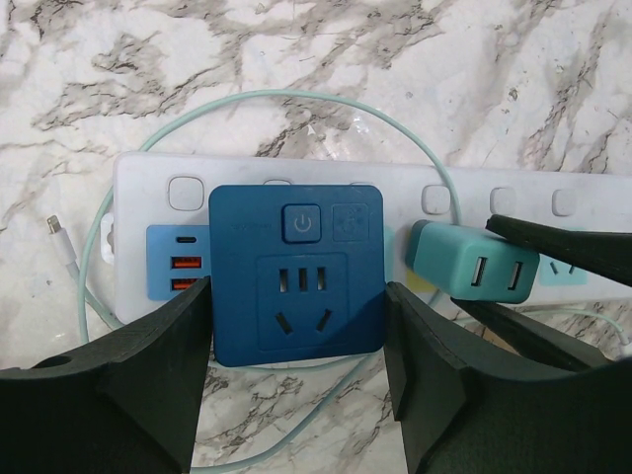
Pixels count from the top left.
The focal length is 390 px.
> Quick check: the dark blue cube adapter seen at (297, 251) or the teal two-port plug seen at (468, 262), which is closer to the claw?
The dark blue cube adapter
